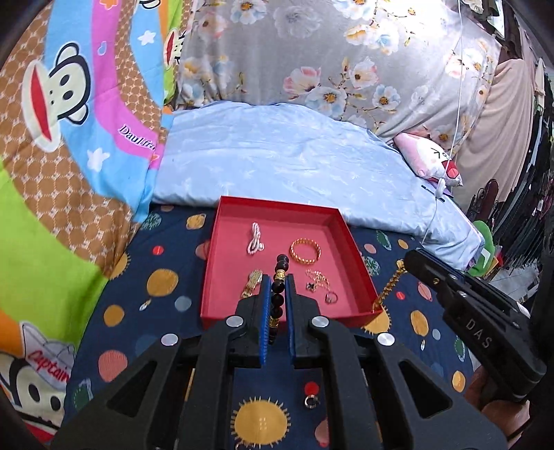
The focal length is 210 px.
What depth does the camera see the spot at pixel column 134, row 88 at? ~406 mm
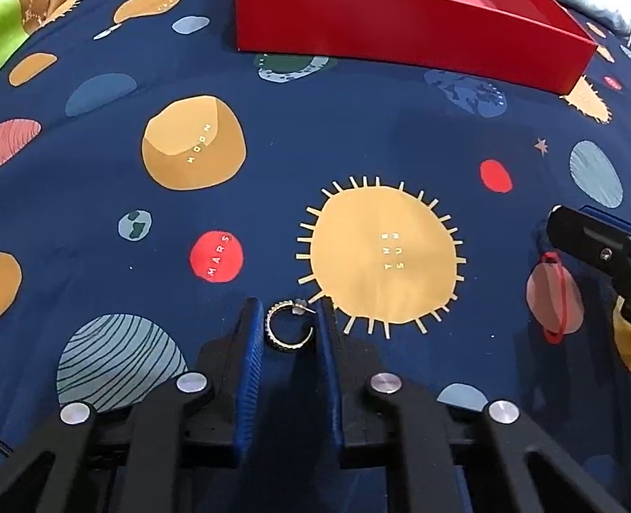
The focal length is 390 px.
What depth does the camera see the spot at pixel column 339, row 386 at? ~80 mm
